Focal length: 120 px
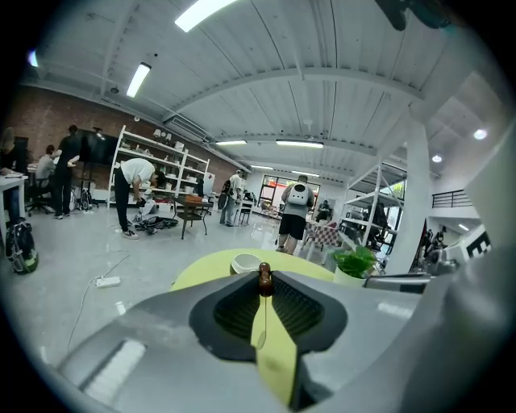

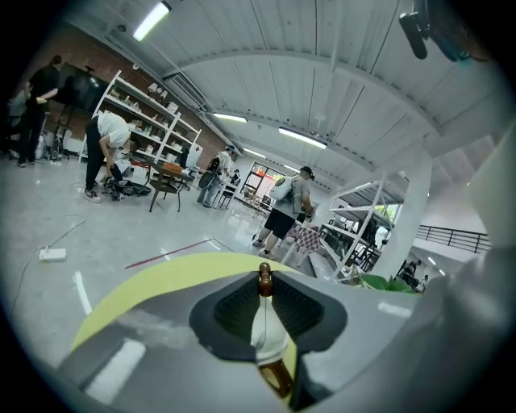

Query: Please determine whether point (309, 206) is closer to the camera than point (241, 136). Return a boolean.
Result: true
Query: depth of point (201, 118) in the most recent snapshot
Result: 10.7 feet
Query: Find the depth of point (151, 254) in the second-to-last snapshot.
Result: 3.6 feet
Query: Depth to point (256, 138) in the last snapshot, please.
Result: 13.2 feet
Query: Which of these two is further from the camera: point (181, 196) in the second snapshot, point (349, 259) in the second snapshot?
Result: point (181, 196) in the second snapshot
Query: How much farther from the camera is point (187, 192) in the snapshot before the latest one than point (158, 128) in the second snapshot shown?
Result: 3.9 feet
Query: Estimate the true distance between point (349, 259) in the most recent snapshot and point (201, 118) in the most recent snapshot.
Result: 16.9 feet
